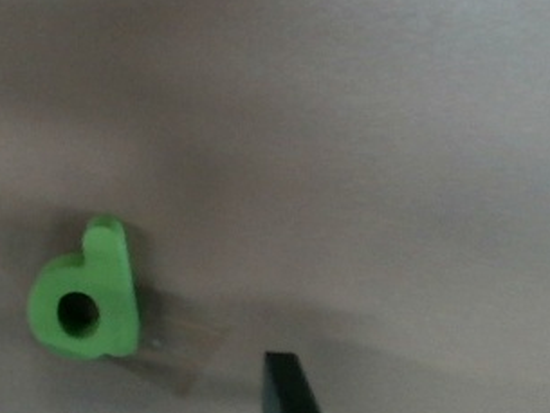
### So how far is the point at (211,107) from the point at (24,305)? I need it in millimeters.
67 millimeters

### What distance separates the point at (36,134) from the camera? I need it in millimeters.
150 millimeters

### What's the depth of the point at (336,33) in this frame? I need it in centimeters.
14.9 centimeters

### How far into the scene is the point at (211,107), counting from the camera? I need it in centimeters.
15.2 centimeters

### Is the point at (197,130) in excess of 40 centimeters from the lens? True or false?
False

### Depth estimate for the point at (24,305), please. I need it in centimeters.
16.5 centimeters

